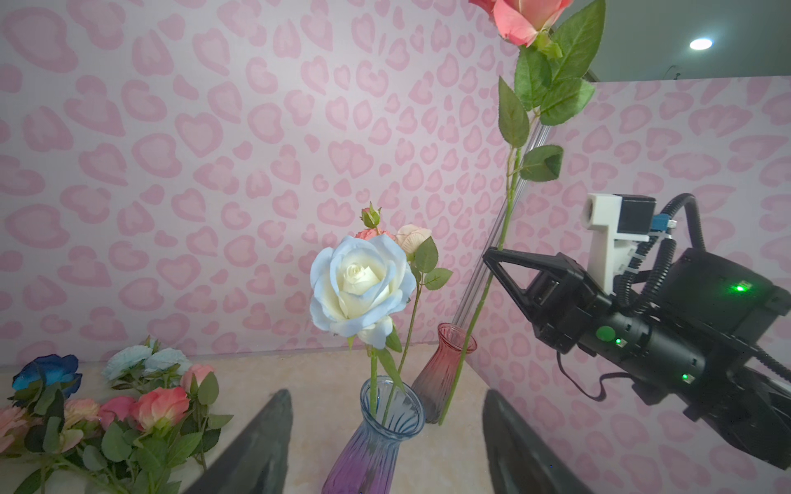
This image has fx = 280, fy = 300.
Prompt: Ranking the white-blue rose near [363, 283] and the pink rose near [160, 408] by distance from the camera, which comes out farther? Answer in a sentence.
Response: It would be the pink rose.

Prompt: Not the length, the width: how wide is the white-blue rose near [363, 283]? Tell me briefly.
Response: Around 75 mm across.

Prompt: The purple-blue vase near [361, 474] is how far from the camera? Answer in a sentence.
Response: I'd estimate 408 mm.

